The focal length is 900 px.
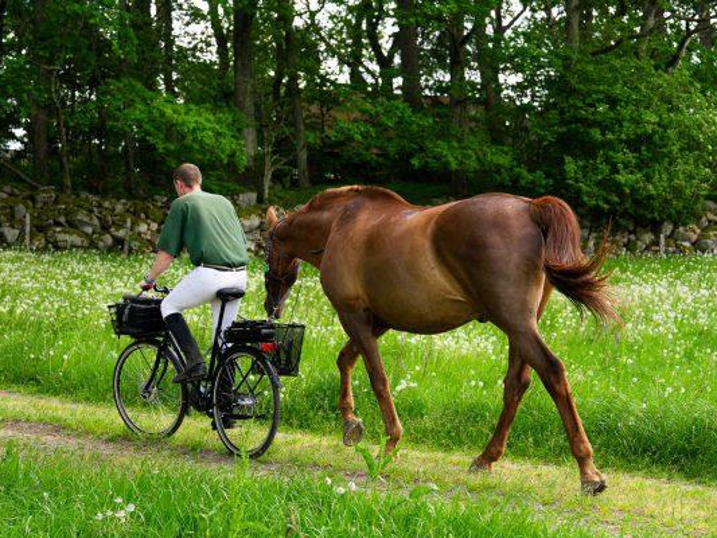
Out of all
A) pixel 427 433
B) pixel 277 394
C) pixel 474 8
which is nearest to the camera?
pixel 277 394

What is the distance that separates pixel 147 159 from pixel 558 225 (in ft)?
74.6

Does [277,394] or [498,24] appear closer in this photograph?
[277,394]

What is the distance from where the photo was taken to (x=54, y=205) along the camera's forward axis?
24.2 metres

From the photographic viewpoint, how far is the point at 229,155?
24265 mm

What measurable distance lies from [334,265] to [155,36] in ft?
68.4

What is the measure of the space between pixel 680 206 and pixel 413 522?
72.2 ft

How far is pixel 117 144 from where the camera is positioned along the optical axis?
27298mm

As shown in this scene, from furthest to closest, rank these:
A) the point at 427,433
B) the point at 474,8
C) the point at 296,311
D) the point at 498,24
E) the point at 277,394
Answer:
the point at 498,24
the point at 474,8
the point at 296,311
the point at 427,433
the point at 277,394

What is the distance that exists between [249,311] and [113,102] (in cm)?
1115

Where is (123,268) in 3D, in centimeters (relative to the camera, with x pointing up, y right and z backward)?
(1, -484, -1855)

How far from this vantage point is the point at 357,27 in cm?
3014

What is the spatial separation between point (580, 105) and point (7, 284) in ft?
52.7

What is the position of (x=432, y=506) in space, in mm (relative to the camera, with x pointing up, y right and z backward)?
(-1297, 404, -4909)

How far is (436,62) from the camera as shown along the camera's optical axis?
3212 cm

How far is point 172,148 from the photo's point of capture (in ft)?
74.3

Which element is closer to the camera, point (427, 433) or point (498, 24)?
point (427, 433)

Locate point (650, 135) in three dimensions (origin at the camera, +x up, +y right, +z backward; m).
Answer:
(3.73, 8.12, -24.93)

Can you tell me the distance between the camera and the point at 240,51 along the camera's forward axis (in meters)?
25.8

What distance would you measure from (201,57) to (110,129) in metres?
5.61

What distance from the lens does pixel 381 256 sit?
23.3 feet

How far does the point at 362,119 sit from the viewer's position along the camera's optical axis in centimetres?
2658
